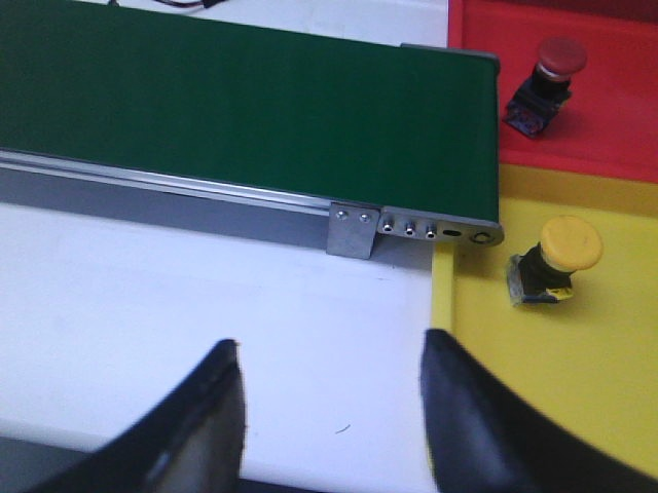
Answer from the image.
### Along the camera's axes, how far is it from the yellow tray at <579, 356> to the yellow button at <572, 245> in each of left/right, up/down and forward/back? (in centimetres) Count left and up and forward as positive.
(2.4, 7.8, -4.1)

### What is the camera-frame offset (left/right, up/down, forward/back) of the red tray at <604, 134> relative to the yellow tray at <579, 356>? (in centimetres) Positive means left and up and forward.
(-7.2, 17.4, 10.0)

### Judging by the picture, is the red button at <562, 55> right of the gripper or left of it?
right

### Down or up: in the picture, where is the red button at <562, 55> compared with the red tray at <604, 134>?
up

